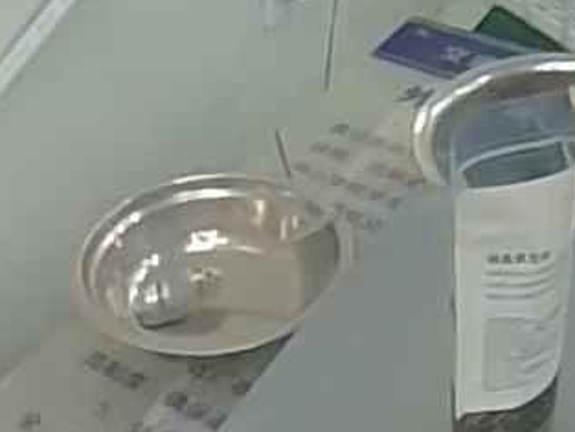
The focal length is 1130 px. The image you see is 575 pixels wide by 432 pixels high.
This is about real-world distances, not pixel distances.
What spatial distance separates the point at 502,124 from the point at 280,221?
40.3 cm

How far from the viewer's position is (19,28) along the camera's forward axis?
39.73 inches

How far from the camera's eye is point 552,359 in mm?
607

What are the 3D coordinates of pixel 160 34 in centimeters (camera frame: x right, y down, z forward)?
(-14.1, -20.3, 129.5)

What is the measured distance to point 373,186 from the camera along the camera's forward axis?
3.486ft

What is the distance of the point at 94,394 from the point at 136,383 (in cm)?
3.4

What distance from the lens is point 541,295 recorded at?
22.58 inches

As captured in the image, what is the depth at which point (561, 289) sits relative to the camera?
57.4cm

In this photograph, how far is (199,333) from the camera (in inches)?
37.40

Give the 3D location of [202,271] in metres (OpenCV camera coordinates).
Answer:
(-0.071, 0.047, 0.961)

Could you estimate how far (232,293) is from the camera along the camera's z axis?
3.152 ft

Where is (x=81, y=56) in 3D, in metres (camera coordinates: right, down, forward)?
(-0.226, -0.175, 1.274)

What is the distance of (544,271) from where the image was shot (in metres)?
0.564

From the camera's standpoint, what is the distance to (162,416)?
2.798ft

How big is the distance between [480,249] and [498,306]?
40mm
